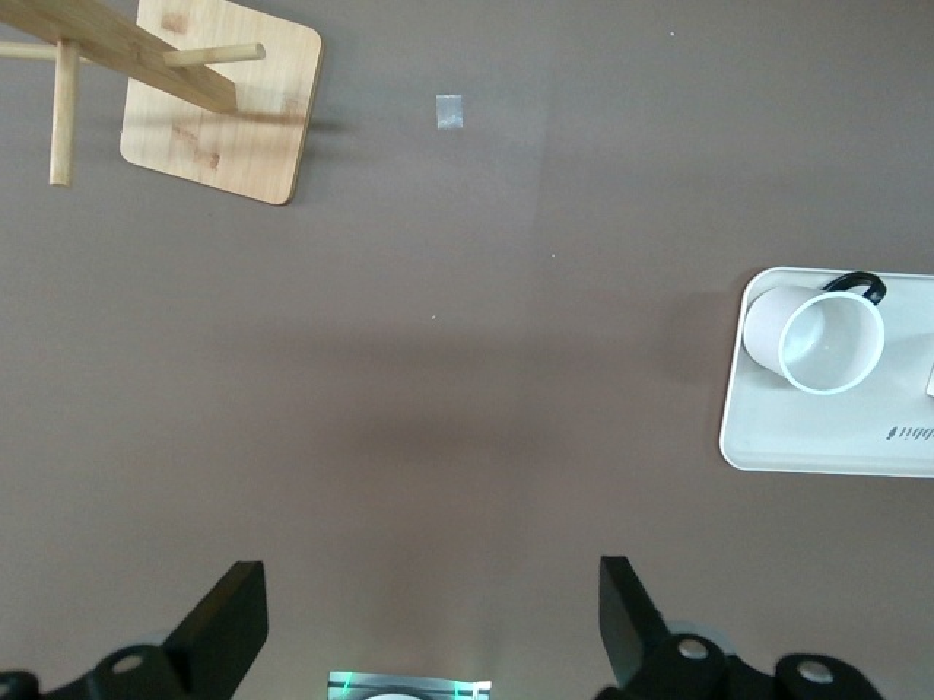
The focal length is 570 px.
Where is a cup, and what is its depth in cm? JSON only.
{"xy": [819, 339], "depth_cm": 58.5}
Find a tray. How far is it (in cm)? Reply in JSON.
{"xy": [873, 429], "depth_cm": 61.0}
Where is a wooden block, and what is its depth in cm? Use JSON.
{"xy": [244, 153], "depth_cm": 52.7}
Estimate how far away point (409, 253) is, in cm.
55.8
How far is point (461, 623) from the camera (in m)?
0.663
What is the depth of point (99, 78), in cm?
51.7
